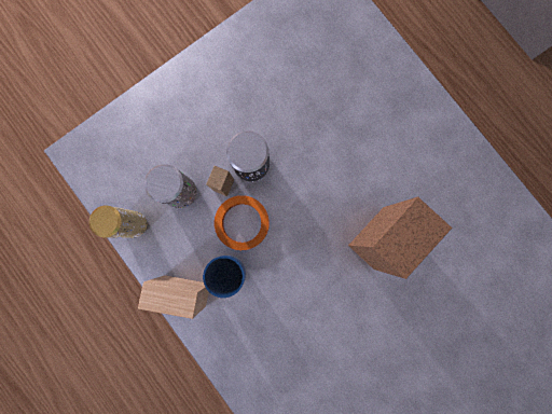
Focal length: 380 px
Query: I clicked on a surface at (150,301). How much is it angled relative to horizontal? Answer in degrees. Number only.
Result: 0
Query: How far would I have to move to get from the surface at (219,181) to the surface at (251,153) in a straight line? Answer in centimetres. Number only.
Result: 7.6
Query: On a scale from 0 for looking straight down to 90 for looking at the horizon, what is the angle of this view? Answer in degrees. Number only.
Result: 5
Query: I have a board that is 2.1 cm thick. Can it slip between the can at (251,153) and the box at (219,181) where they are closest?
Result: Nope.
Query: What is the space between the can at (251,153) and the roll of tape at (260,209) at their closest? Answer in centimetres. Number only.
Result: 3.1
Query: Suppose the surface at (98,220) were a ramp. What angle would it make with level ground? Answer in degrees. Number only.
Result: 0
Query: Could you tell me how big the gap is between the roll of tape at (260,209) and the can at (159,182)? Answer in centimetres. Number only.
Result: 5.3
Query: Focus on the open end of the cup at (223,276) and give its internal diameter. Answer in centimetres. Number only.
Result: 6.4
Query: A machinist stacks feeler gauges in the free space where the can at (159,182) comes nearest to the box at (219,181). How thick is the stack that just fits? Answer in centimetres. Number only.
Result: 3.4
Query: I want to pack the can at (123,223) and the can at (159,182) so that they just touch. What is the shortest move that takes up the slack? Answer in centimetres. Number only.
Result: 5.3
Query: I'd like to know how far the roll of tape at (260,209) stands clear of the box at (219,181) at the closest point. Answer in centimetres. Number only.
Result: 0.9
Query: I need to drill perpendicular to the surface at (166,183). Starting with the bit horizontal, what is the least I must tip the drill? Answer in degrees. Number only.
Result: 90
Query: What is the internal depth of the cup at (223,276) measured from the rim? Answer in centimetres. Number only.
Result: 10.3
